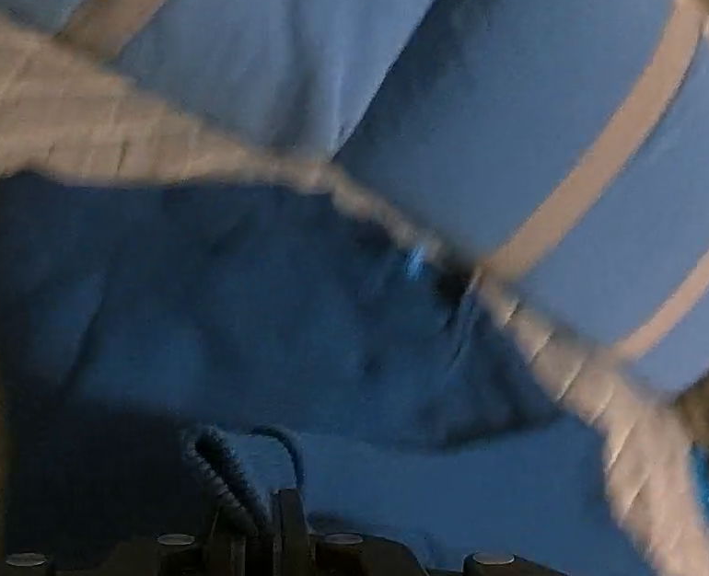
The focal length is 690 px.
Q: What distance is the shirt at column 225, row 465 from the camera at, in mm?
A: 126 millimeters
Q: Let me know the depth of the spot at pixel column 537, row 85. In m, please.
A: 0.497 meters
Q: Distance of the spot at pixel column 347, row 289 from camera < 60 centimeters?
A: yes
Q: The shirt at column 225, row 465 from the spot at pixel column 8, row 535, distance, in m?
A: 0.112 meters
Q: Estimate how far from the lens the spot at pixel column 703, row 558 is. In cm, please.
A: 64.0 centimeters
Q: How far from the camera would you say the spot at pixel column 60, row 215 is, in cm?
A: 26.4 centimeters
